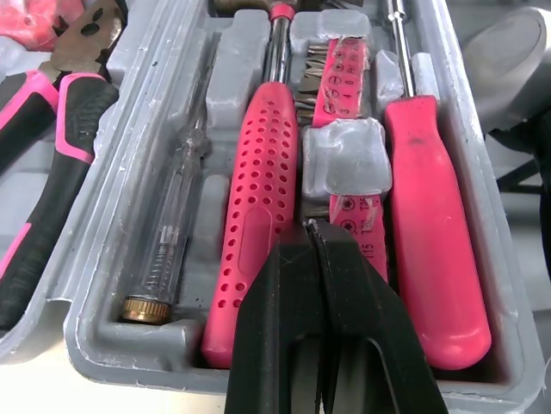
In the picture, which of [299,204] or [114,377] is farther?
[299,204]

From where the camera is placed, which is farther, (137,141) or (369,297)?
(137,141)

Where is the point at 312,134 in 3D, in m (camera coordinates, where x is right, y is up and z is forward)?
(0.012, 0.024, 0.115)

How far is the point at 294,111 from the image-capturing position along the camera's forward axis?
0.402 ft

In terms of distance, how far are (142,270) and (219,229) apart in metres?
0.026

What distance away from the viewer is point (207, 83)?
13.3 cm

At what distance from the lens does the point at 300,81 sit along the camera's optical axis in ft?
0.441

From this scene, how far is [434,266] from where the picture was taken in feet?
0.291

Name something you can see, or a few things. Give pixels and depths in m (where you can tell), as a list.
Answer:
- bit strip (340, 78): 0.127 m
- clear tester (173, 224)
- red screwdriver (430, 224): 0.094 m

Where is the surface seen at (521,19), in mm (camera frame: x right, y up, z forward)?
(174, 132, 240)

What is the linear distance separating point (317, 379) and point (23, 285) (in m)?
0.087

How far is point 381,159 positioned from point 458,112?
33mm

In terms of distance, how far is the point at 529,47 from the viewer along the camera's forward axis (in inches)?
9.34

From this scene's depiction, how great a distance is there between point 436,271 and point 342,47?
9.5cm

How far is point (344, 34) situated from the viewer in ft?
0.457

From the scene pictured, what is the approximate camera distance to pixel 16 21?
0.150 metres

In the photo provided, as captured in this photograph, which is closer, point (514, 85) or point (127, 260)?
point (127, 260)

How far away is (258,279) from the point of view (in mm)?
69
